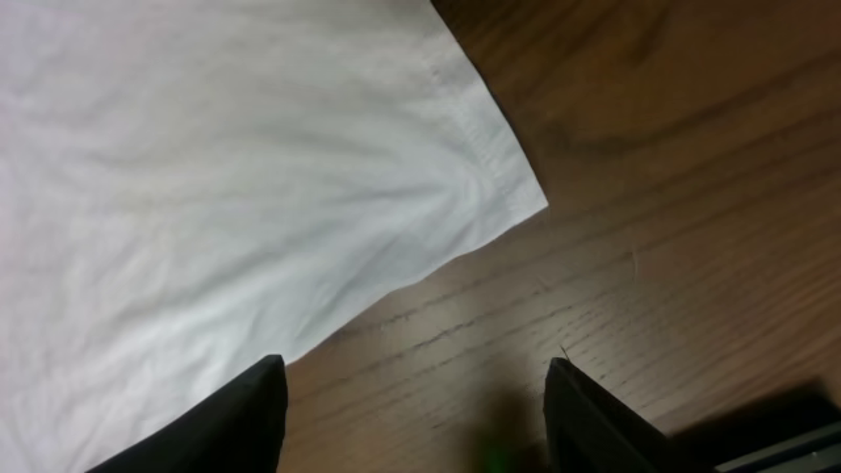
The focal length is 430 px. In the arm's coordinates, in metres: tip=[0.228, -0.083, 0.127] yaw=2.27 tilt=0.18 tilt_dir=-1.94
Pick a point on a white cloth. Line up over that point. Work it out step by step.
White cloth: pixel (260, 155)
Spot straight below the gripper: (441, 230)
Gap right in the image: about -0.098 m
Gap up in the image: about 0.039 m
Image right, in the arm's axes = (cos(yaw), sin(yaw)) = (cos(2.27), sin(2.27)) = (-0.644, 0.765)
Image up, in the arm's axes = (-sin(yaw), cos(yaw)) = (-0.765, -0.644)
Move = gap right * image right + gap up * image up = -0.098 * (-0.644, 0.765) + 0.039 * (-0.765, -0.644) = (0.033, -0.100) m
New position = tip + move = (0.228, -0.083) + (0.033, -0.100) = (0.261, -0.183) m
Distance to move = sqrt(0.033^2 + (-0.100)^2) = 0.105 m
Lined up already (within 0.02 m)? 0.105 >= 0.02, so no
